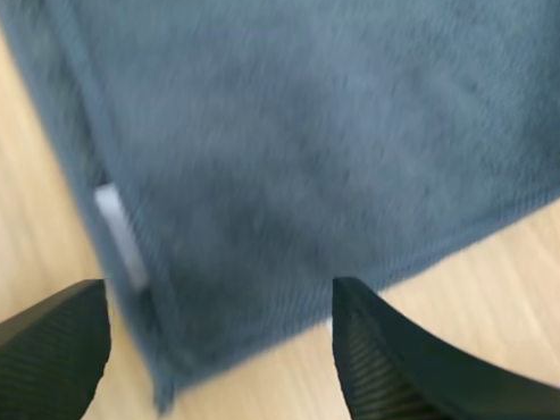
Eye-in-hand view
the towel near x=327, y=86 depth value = 6.2 in.
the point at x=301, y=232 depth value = 5.9 in.
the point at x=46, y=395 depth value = 3.6 in.
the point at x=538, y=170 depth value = 7.5 in.
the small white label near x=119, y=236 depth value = 5.2 in.
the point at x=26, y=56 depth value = 4.9 in.
